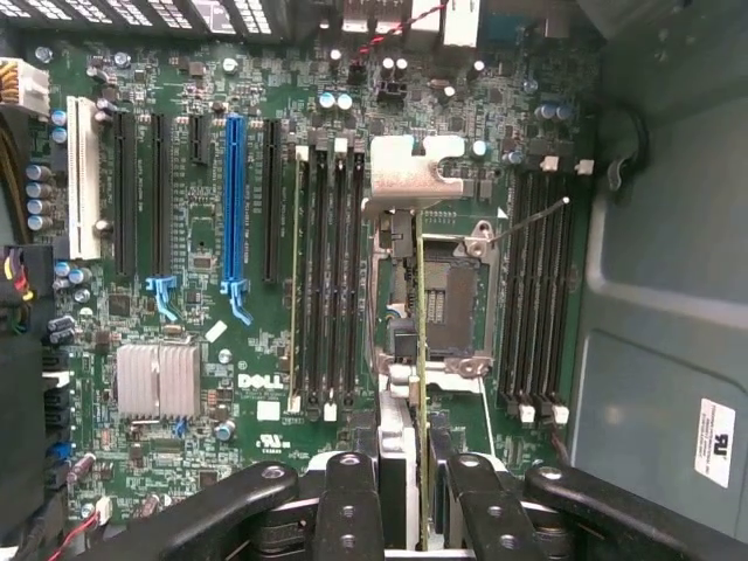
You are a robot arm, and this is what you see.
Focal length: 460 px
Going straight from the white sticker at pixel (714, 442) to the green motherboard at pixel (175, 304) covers 26.8 centimetres.
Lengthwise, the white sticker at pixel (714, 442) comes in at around 3.0 centimetres.
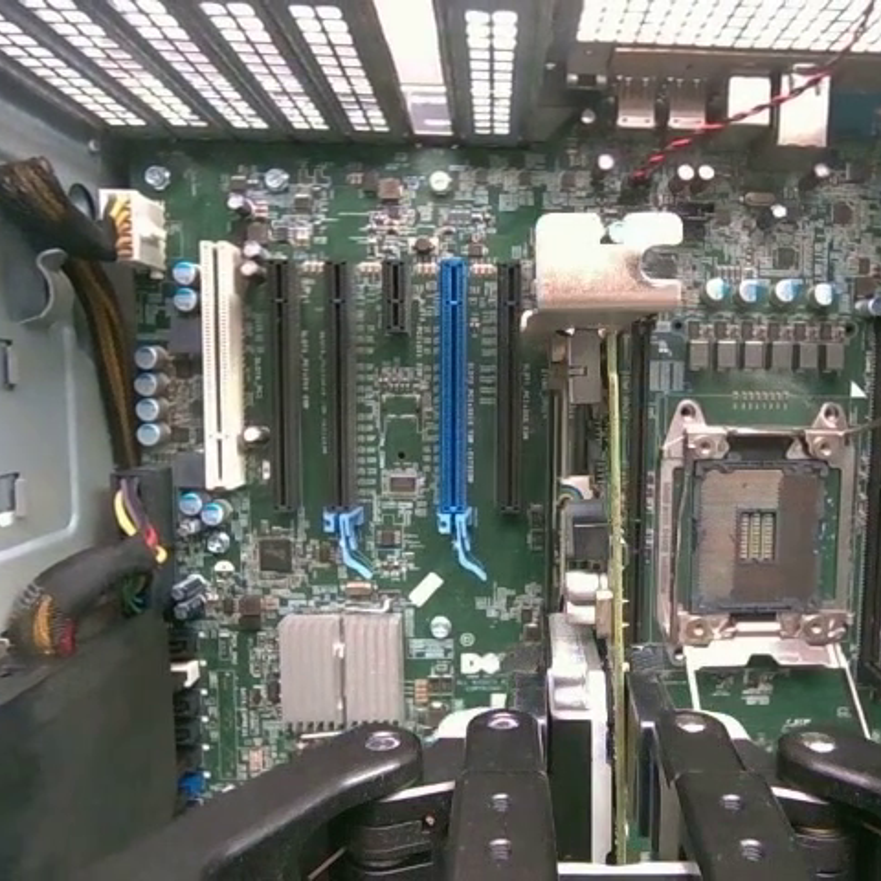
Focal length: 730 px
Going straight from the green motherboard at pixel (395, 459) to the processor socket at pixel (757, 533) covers 14.0 centimetres.
